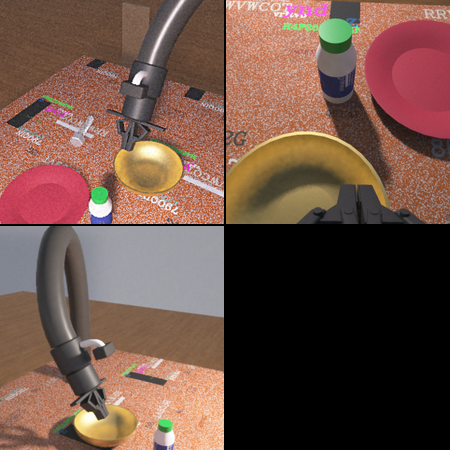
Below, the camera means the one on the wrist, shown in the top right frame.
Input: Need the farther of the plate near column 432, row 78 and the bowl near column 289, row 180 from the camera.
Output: plate
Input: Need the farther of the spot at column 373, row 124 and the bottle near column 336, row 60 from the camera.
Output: spot at column 373, row 124
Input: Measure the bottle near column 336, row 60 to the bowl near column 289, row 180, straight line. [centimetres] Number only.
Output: 13.5
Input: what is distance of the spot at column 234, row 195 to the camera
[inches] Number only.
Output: 7.2
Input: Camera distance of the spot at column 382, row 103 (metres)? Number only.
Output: 0.228
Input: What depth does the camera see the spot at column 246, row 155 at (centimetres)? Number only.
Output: 18.2
